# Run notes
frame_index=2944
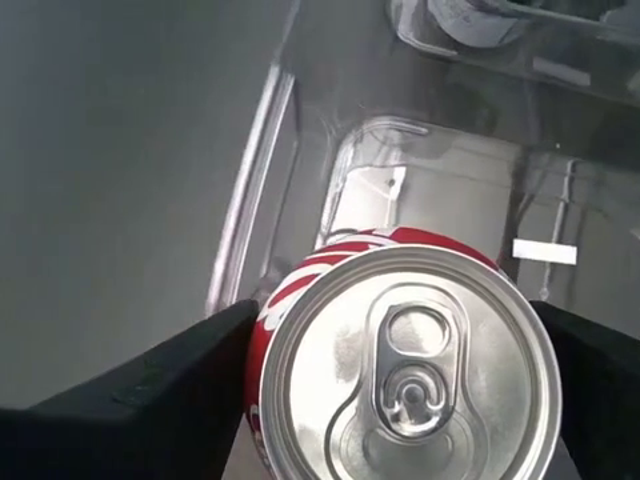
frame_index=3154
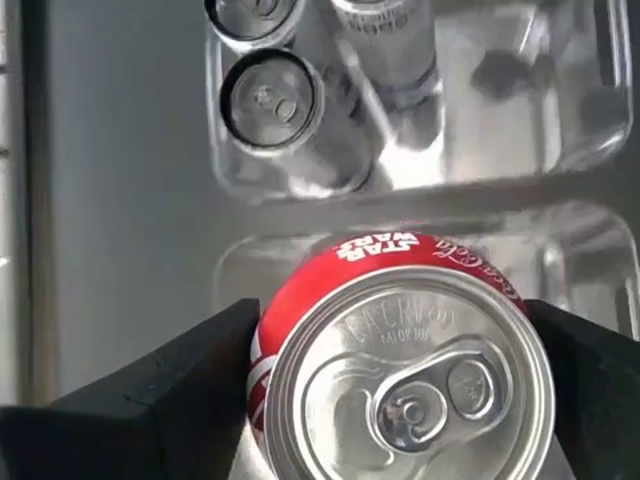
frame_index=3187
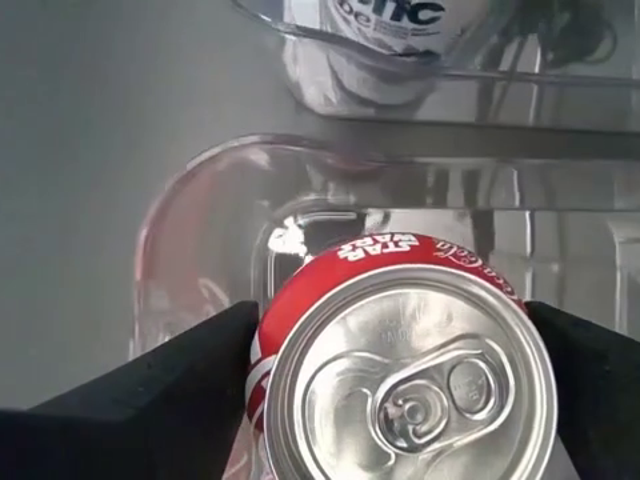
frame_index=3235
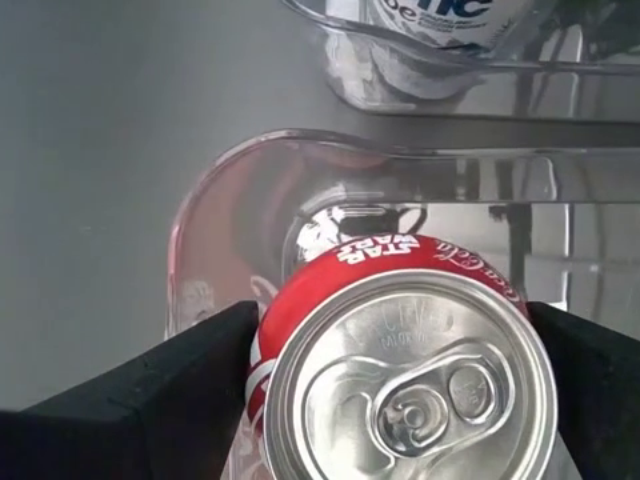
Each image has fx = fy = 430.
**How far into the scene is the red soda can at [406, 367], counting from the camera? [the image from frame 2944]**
Around 7.7 centimeters.

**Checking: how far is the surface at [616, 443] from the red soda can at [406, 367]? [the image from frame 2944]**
Around 3.9 centimeters.

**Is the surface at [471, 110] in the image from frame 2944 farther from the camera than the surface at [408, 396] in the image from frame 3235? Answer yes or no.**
Yes.

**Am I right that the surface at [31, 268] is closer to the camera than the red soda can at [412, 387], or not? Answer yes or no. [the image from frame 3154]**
No.

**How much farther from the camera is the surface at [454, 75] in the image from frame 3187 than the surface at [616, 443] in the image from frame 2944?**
12.7 centimeters.

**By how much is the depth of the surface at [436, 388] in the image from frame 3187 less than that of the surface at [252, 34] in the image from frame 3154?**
16.3 centimeters.

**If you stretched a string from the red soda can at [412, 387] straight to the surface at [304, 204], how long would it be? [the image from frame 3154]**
Around 32.2 centimeters.

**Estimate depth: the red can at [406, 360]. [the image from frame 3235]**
Around 7.6 centimeters.

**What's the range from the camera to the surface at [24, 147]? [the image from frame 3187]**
Around 20.6 centimeters.

